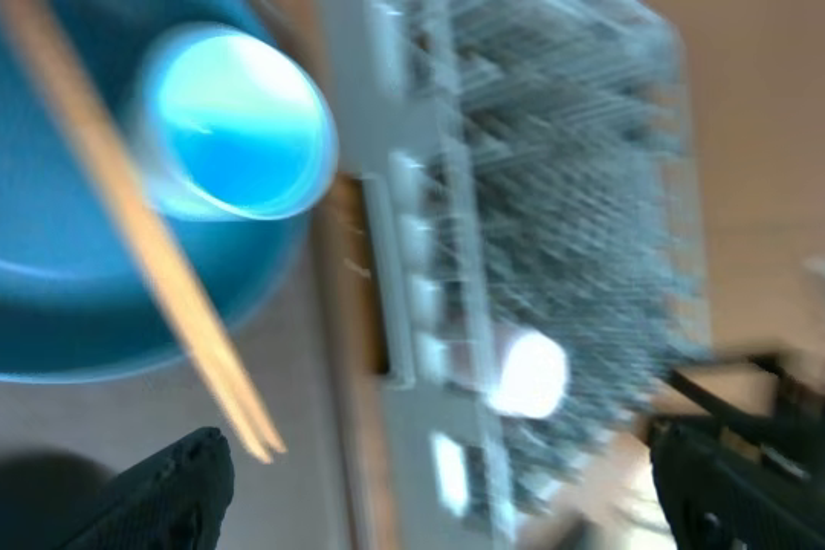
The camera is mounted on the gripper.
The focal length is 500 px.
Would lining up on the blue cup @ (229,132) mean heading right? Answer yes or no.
No
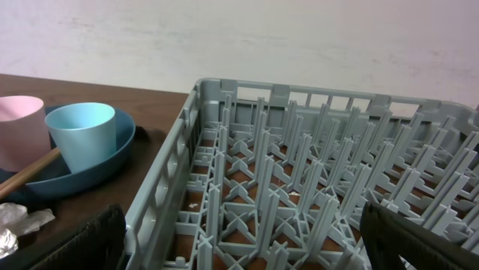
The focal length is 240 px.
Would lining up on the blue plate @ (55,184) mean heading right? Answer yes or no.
No
